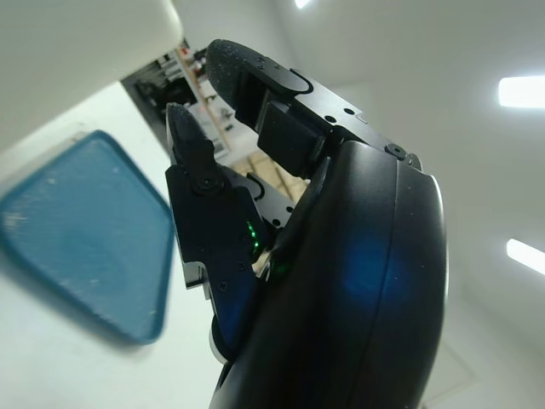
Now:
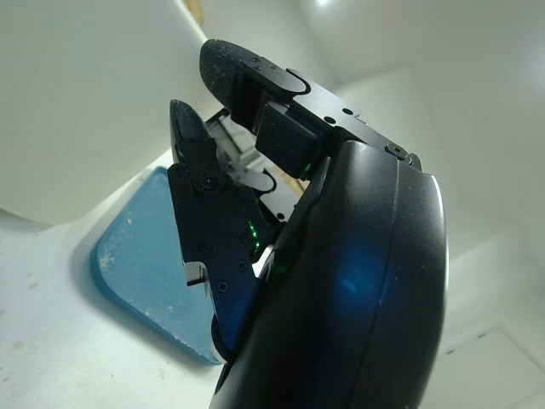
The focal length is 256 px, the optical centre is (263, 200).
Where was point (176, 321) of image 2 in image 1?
[100, 296]
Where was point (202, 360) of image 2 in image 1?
[126, 337]
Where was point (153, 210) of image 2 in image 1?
[84, 174]
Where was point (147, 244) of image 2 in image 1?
[72, 209]
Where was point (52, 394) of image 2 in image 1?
out of view
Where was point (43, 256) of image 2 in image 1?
out of view
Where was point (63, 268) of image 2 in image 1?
out of view
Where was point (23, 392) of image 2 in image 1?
out of view
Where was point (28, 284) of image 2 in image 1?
out of view
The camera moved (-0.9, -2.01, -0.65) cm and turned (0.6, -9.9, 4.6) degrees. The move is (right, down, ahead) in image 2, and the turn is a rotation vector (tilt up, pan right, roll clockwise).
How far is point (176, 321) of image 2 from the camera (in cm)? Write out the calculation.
In image 1: (100, 296)
Lens distortion: small
Corrected for the turn = (100, 296) rotated by (-0.6, 9.9, -4.6) degrees = (163, 301)
Shift in y = 301 − 321 = -20 px
Pixels from centre = 301 − 200 = 101 px
Depth = (focal length × move down − pixels from centre × move ahead) ÷ shift = (256 × (-2.01) − 101 × (-0.65)) ÷ (-20) = (-514.56 − (-65.65)) ÷ (-20) = -448.91 ÷ (-20) = 22.4 cm
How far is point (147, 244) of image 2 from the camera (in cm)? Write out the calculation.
In image 1: (72, 209)
Lens distortion: small
Corrected for the turn = (72, 209) rotated by (-0.6, 9.9, -4.6) degrees = (135, 223)
Shift in y = 223 − 244 = -21 px
Pixels from centre = 223 − 200 = 23 px
Depth = (focal length × move down − pixels from centre × move ahead) ÷ shift = (256 × (-2.01) − 23 × (-0.65)) ÷ (-21) = (-514.56 − (-14.95)) ÷ (-21) = -499.61 ÷ (-21) = 23.8 cm
